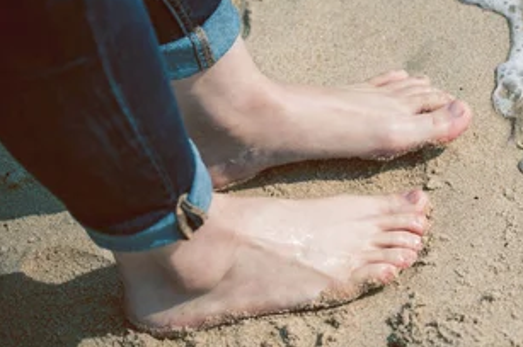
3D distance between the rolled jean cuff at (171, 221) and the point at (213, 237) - 10.8 centimeters
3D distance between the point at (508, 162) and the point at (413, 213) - 12.1 centimeters
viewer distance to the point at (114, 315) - 110.4 centimeters
